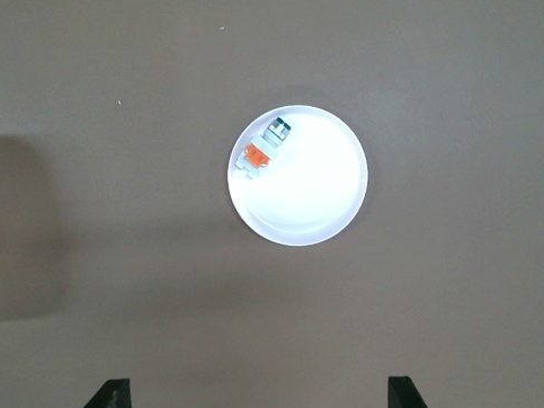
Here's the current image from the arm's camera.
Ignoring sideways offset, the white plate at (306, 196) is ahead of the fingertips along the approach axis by 439 millimetres.
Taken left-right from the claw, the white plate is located 39 millimetres to the right.
